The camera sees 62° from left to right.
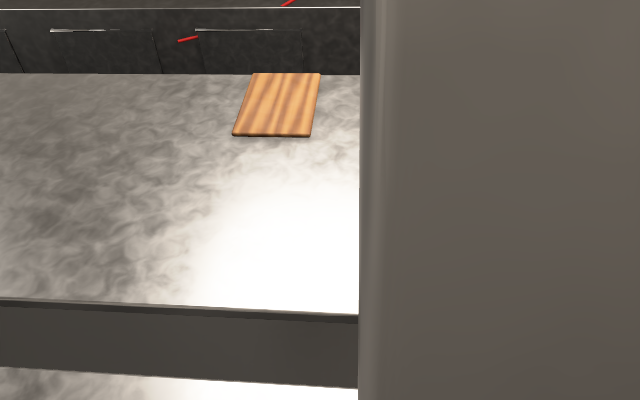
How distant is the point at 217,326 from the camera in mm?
1826

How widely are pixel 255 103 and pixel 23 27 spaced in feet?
6.914

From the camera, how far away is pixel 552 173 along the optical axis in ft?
0.519

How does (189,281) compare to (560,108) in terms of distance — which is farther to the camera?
(189,281)

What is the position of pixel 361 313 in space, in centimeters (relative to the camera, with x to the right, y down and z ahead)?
(1.7, 4.7, 22.4)

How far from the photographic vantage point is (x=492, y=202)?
168mm

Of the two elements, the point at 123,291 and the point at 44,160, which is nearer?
the point at 123,291

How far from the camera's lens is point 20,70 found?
10.632 feet

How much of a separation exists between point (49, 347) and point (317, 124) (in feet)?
3.803

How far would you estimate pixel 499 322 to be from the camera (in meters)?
0.209

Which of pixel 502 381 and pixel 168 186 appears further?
pixel 168 186

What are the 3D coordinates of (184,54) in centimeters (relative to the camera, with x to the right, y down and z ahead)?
(-77.7, -83.5, 308.6)

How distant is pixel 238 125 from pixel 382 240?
58.75 inches

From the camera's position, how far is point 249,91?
177.6 centimetres

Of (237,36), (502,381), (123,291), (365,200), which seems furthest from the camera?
(237,36)

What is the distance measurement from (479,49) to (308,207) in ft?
4.093

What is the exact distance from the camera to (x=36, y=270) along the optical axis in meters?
1.261

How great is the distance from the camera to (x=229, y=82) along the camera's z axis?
1860 mm

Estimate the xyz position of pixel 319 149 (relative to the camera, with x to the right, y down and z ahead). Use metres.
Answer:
(-0.001, -0.146, 1.557)

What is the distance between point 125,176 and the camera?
1505 millimetres

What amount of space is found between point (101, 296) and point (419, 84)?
1.197 m

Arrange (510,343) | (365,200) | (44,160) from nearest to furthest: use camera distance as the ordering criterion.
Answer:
(365,200) < (510,343) < (44,160)

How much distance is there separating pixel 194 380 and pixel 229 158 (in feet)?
2.344
